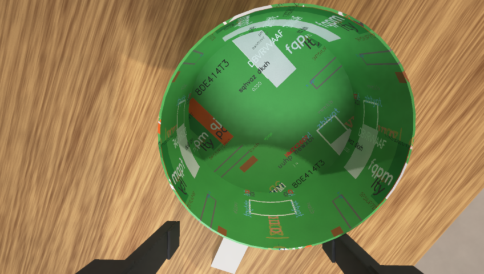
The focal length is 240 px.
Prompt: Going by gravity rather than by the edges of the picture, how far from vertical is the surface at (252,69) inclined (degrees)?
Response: around 90 degrees

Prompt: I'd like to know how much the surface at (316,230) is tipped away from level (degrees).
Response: around 90 degrees

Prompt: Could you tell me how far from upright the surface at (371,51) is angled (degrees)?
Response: around 0 degrees

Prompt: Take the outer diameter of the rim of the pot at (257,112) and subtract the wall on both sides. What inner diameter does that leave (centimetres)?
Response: around 12 cm

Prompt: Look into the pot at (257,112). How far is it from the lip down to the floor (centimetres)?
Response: around 6 cm

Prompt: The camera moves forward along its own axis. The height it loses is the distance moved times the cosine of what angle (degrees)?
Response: around 17 degrees

